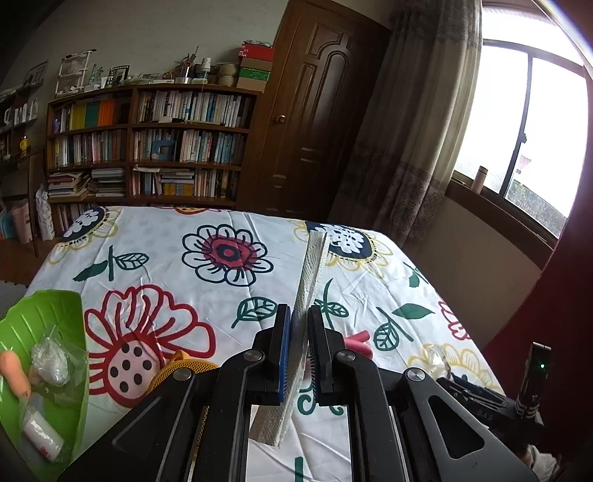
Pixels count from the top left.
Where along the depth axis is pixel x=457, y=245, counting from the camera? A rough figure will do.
106 cm
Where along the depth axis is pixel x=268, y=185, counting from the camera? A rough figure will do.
171 cm
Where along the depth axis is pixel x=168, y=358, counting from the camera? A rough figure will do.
19 cm
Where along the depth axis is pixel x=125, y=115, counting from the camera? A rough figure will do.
94 cm
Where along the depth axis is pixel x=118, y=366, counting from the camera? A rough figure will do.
16 cm
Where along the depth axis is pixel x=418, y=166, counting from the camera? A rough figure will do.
116 cm
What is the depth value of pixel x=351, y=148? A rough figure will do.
164 cm
